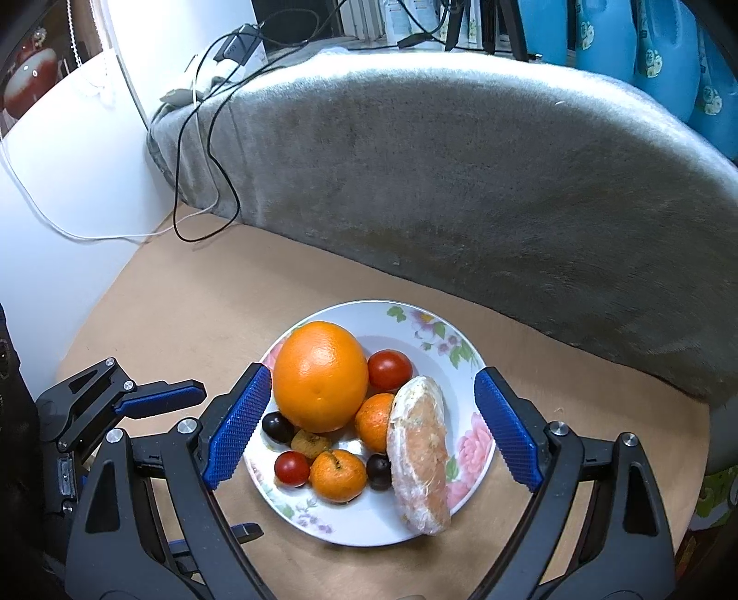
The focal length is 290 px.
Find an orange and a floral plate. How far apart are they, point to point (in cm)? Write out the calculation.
Orange: pixel (321, 374), depth ≈ 15.9 cm
Floral plate: pixel (439, 353), depth ≈ 19.6 cm
Difference in the image plane ≈ 7.7 cm
Depth difference = 19.6 − 15.9 = 3.7 cm
Total distance = √(difference in the image plane² + depth difference²) = √(7.7² + 3.7²) = 8.5 cm
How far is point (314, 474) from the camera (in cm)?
14.6
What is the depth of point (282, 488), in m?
0.149
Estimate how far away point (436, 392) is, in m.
0.167
